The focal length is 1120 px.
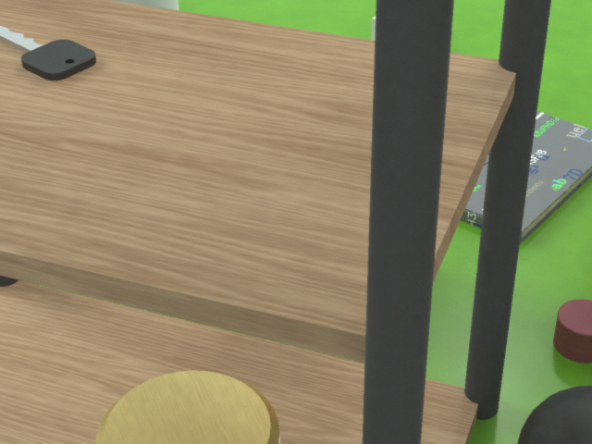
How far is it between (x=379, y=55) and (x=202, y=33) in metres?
0.24

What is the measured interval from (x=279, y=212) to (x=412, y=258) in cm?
9.3

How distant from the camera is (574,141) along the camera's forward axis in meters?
0.78

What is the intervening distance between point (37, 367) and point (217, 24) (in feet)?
0.72

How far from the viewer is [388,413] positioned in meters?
0.34

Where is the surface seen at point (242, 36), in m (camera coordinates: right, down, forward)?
(-0.023, -0.082, 0.495)

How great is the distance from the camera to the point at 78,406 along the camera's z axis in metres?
0.58

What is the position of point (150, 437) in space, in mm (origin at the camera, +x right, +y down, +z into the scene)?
(-67, 99, 513)

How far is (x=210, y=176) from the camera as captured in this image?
40.4 cm

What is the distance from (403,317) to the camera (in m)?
0.31

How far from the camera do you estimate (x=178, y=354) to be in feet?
2.00

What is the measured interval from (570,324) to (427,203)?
344 millimetres

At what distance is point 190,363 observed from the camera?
603 mm

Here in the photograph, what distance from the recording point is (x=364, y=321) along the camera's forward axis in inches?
13.33

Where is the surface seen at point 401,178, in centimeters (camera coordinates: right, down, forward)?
(2.7, -1.1, 28.5)

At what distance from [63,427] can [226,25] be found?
22.0 centimetres

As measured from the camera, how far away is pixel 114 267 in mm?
361
